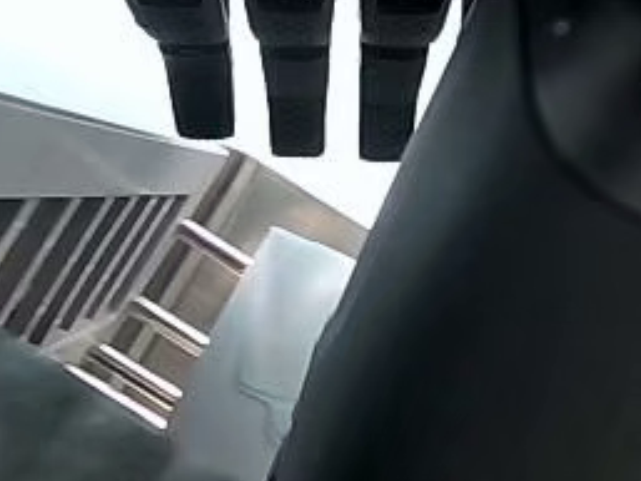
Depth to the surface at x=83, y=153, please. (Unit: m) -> roughly 0.160 metres
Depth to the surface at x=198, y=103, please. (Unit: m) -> roughly 0.144 metres
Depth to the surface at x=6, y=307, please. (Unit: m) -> roughly 0.163 metres
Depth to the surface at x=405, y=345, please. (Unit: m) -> roughly 0.061 metres
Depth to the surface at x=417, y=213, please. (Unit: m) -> roughly 0.060 metres
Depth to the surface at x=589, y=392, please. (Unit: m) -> roughly 0.054 metres
